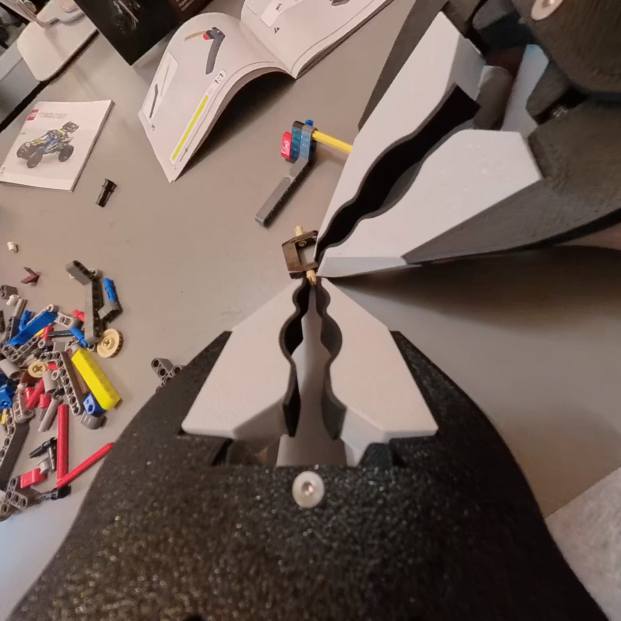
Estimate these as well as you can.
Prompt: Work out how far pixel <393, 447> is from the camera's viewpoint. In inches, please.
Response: Maybe 2.4 inches.

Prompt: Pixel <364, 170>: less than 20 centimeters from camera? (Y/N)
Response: Y

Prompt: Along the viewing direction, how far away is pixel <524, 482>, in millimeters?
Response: It's roughly 55 millimeters from the lens.

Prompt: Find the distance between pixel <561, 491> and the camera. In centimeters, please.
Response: 10.3 centimeters, roughly.

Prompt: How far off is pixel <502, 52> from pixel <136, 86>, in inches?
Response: It's about 13.0 inches.

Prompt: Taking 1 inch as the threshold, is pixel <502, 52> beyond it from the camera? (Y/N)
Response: Y

